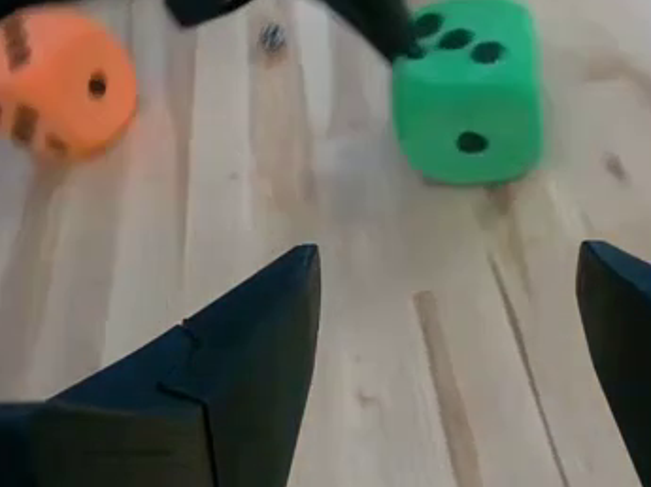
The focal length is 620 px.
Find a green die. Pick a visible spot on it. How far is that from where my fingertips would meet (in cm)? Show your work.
Where the fingertips would meet: at (464, 282), depth: about 10.9 cm
Green die: at (465, 89), depth: about 30.2 cm
Ahead = object depth - fingertip depth = 30.2 - 10.9 = 19.3 cm
Right of the fingertips: about 1.9 cm
Down from the fingertips: about -6.1 cm
Total distance = sqrt(ahead^2 + right^2 + down^2) = sqrt(19.3^2 + 1.9^2 + (-6.1)^2) = 20.3 cm
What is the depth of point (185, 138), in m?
0.439
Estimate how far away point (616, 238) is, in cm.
32.1
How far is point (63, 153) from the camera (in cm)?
43.9
